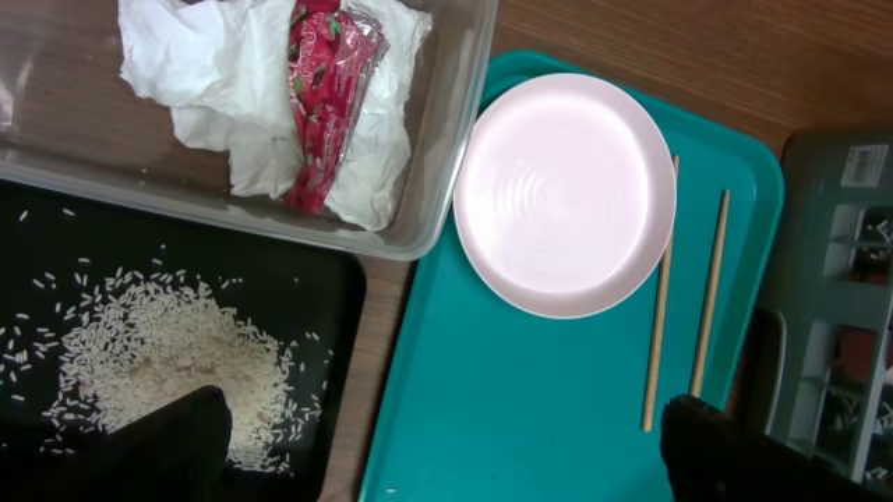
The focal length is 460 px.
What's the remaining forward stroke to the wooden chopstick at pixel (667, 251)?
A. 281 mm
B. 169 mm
A. 281 mm
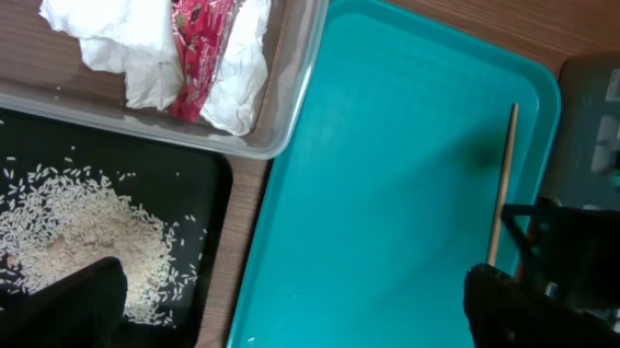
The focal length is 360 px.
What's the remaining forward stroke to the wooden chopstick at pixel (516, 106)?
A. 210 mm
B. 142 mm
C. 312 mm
C. 312 mm
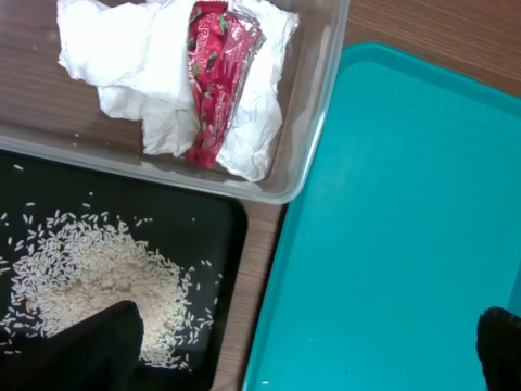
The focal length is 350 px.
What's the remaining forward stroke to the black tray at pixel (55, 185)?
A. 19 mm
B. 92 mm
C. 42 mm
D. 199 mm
D. 199 mm
